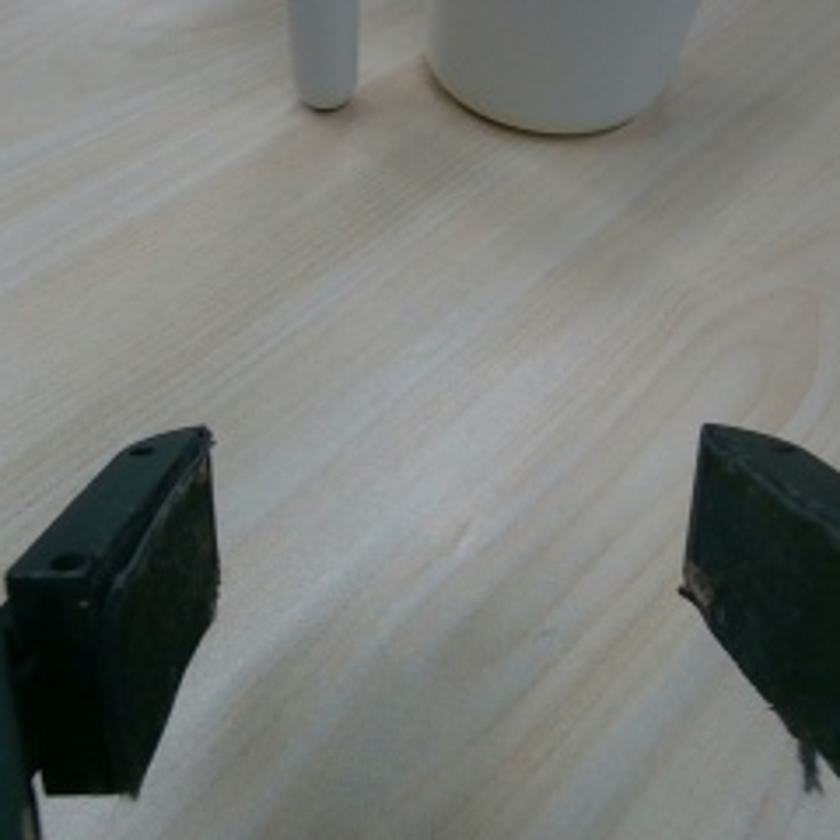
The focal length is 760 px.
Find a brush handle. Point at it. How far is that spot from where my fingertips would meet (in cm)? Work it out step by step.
Where the fingertips would meet: at (460, 470), depth: about 11.4 cm
Brush handle: at (330, 82), depth: about 20.0 cm
Forward = object depth - fingertip depth = 20.0 - 11.4 = 8.6 cm
Right of the fingertips: about -2.7 cm
Down from the fingertips: about -9.7 cm
Total distance = sqrt(forward^2 + right^2 + down^2) = sqrt(8.6^2 + (-2.7)^2 + (-9.7)^2) = 13.2 cm
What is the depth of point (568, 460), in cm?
15.2
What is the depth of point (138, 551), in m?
0.074
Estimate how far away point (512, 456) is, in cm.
15.2
